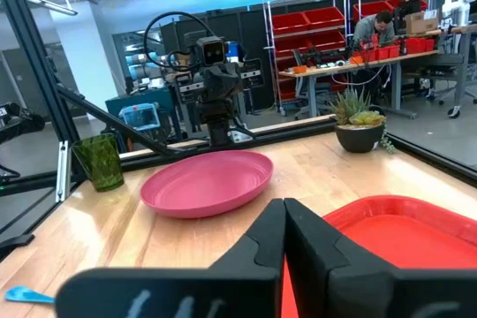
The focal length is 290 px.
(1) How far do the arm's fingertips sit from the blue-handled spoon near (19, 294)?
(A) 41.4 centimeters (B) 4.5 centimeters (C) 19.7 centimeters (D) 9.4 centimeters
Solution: A
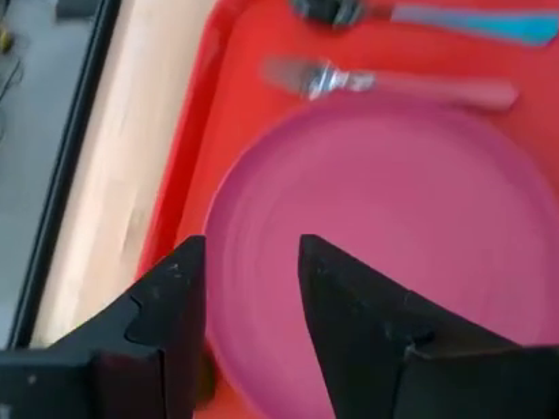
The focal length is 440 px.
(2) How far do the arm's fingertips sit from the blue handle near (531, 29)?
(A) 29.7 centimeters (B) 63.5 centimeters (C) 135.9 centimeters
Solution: A
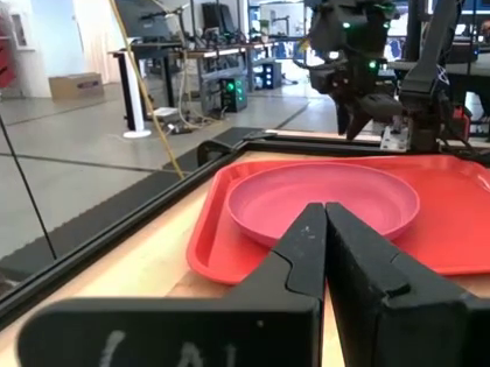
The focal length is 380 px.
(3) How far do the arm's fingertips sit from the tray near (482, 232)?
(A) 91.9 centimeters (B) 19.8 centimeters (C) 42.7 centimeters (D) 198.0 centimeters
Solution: C
